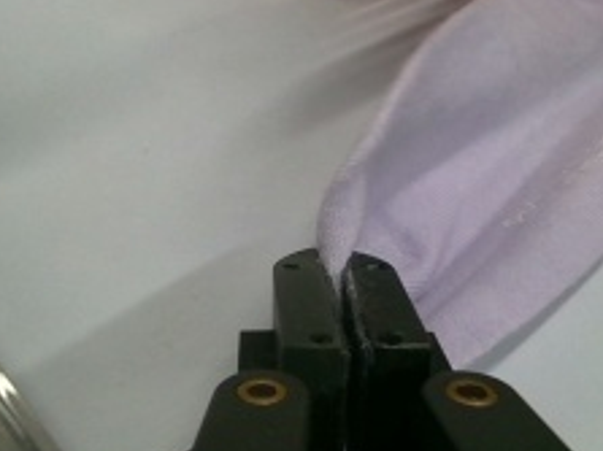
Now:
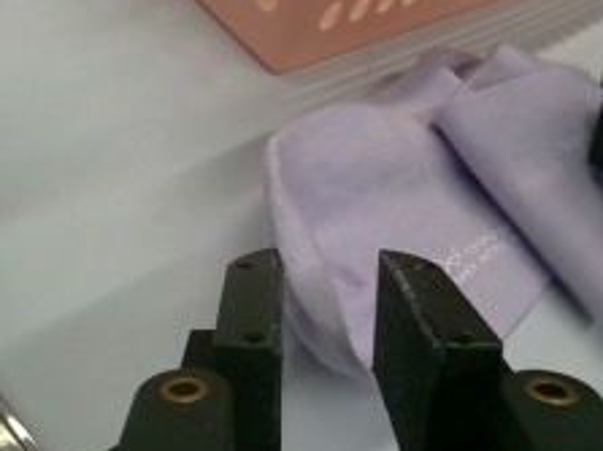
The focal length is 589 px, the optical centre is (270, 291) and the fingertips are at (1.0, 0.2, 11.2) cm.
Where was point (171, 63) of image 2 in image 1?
out of view
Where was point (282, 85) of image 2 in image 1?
[338, 4]
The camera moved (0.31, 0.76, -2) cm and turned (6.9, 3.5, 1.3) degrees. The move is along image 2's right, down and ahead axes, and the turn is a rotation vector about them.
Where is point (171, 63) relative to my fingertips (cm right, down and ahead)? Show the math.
In image 1: out of view, so can't triangulate
Depth: about 17.6 cm
Right of the camera = (x - centre x) * depth / focal length = (171 - 270) * 17.6 / 589 = -3.0 cm
Down from the camera = (y - centre y) * depth / focal length = (63 - 291) * 17.6 / 589 = -6.8 cm
From the fingertips = (right, down, depth) - fingertips = (-3.0, -6.8, 17.6) - (1.0, 0.2, 11.2) = (-4.0, -7.0, 6.4) cm
Between the fingers? no
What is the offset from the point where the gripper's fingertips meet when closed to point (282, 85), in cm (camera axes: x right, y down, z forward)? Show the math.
In image 1: (338, 4)
Lens distortion: small
With the camera's turn undone = (338, 4) rotated by (-6.9, -3.5, -1.3) degrees = (294, 87)
Parallax in x = 294 - 282 = 12 px
Pixels from centre = 294 - 270 = 24 px
Depth = (focal length * move right - pixels from centre * move ahead) / parallax = (589 * 0.31 - 24 * (-2)) / 12 = (182.59 - (-48)) / 12 = 230.59 / 12 = 19.2 cm
Right of the camera = (x - centre x) * depth / focal length = (282 - 270) * 19.2 / 589 = 0.4 cm
Down from the camera = (y - centre y) * depth / focal length = (85 - 291) * 19.2 / 589 = -6.7 cm
From the fingertips = (right, down, depth) - fingertips = (0.4, -6.7, 19.2) - (1.0, 0.2, 11.2) = (-0.6, -6.9, 8.0) cm
Between the fingers? no
